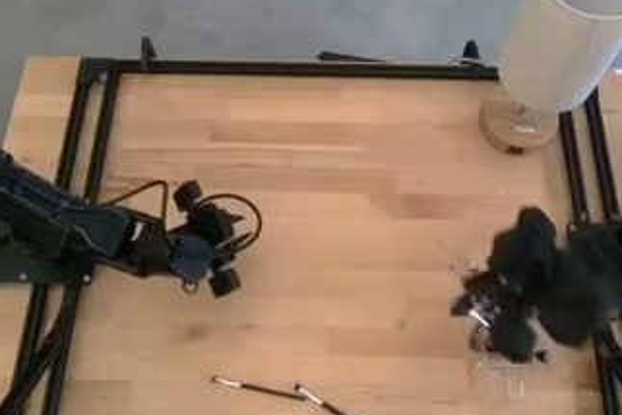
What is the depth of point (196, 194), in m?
0.945
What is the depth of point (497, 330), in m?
0.681
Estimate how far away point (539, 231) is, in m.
0.745
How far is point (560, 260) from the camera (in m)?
0.684
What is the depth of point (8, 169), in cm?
72.2
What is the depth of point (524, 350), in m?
0.686
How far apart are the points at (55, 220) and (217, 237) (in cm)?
22.0
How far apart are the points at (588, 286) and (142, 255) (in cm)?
55.1
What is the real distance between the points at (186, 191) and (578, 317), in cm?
58.7
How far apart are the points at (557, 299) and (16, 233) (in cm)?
73.9
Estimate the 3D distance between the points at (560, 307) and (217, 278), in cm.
51.1
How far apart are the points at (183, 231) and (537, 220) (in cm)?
49.1
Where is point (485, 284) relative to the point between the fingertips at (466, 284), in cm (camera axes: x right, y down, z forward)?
1.5, -0.7, -3.8
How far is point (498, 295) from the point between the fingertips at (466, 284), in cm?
7.6
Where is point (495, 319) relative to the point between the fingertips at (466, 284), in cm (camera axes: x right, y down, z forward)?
0.9, 2.0, -10.4
